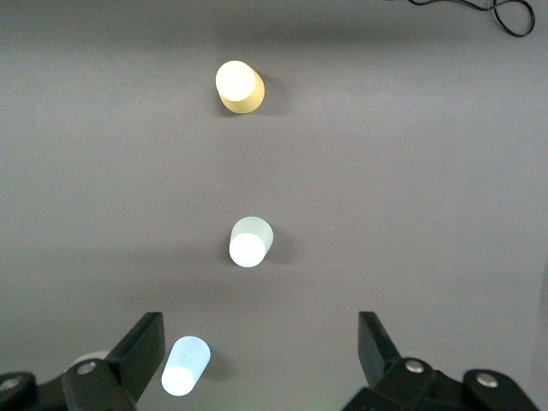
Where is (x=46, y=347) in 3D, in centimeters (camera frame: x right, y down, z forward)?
(-45.1, 27.6, 64.4)

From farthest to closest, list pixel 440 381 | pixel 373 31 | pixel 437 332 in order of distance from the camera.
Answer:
1. pixel 437 332
2. pixel 373 31
3. pixel 440 381

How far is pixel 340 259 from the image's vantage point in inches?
23.78

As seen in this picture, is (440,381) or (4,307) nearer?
(440,381)

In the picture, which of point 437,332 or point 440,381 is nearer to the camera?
point 440,381

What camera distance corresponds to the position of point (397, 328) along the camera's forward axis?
0.625m

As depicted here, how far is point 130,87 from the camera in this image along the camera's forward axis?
55.9cm

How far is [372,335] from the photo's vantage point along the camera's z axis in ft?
0.411

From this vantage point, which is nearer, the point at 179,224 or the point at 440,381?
the point at 440,381

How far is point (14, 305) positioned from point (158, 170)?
1.286 ft

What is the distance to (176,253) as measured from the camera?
0.608m

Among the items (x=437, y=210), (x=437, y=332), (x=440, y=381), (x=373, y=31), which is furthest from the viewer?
(x=437, y=332)

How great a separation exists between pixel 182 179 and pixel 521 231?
2.004 ft

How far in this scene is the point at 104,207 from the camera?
0.595m

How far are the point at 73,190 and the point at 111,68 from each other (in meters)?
0.225

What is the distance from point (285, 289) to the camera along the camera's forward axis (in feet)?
2.022

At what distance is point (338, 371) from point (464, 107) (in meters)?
0.534

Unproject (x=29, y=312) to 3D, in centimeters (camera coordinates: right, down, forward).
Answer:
(-47.6, 20.5, 63.3)

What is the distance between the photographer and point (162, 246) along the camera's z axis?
60.5cm

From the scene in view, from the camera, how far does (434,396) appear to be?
96 mm

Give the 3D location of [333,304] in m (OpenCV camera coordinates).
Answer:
(0.107, 0.183, 0.620)

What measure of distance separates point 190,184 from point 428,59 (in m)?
0.453

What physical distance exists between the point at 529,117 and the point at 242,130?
48.6 centimetres
